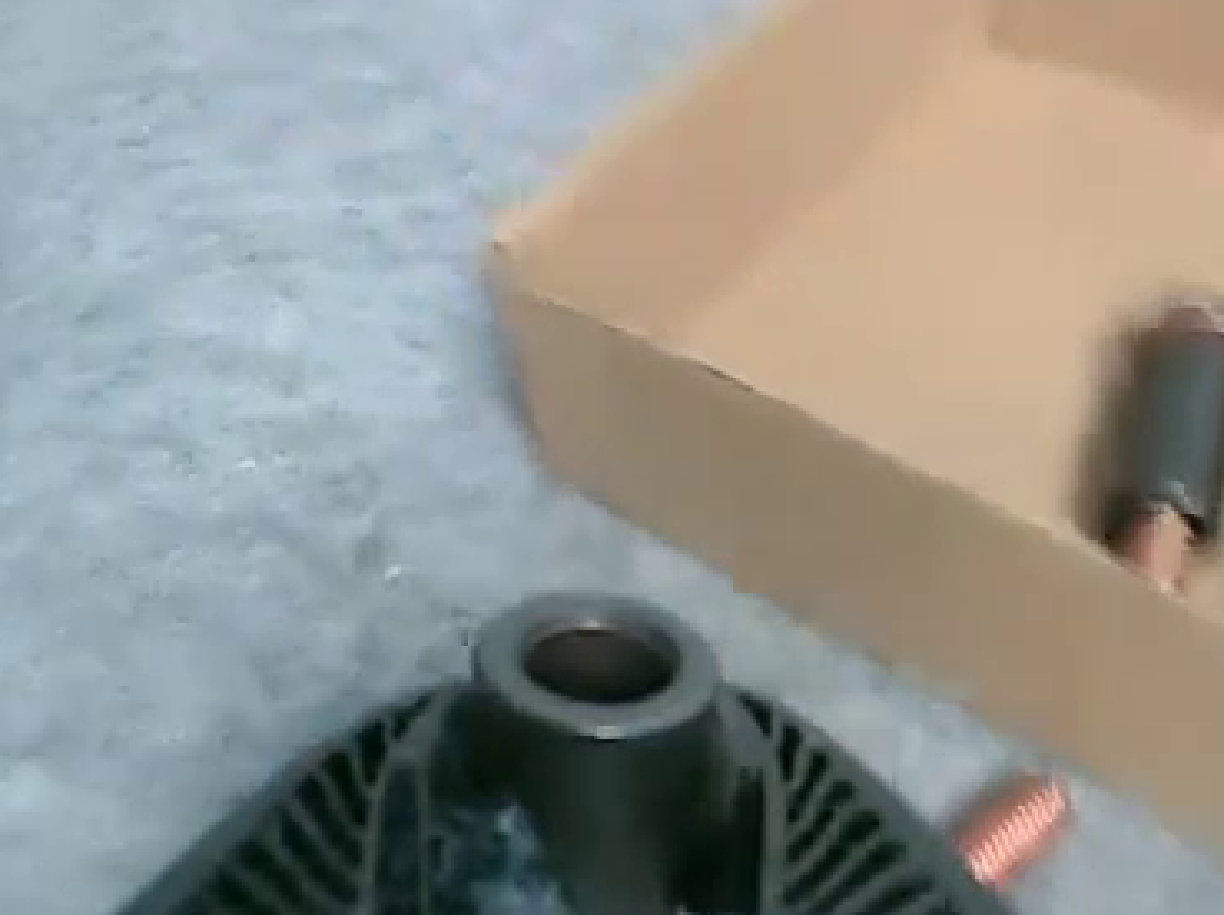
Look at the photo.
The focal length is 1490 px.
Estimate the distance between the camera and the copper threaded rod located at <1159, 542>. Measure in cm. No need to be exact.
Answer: About 22 centimetres.
